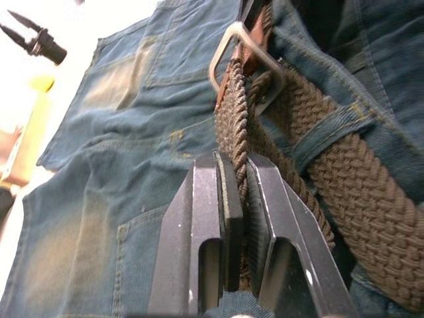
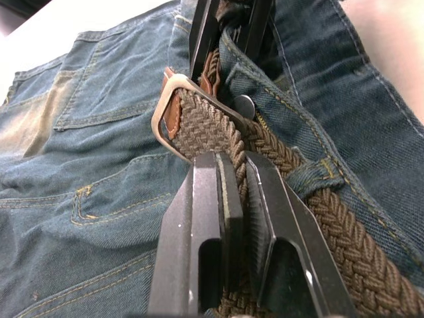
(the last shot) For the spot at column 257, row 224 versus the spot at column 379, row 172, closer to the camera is the spot at column 257, row 224.
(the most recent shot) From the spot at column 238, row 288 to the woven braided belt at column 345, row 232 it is 3.7 cm.
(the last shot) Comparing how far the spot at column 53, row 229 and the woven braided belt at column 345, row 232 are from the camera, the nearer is the woven braided belt at column 345, row 232.
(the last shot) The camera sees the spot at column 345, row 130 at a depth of 13.0 cm.
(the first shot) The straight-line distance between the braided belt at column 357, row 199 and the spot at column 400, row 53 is 12.1 cm.
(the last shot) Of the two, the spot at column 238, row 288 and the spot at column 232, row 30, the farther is the spot at column 232, row 30.
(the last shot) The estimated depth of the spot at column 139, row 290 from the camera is 15.2 cm.
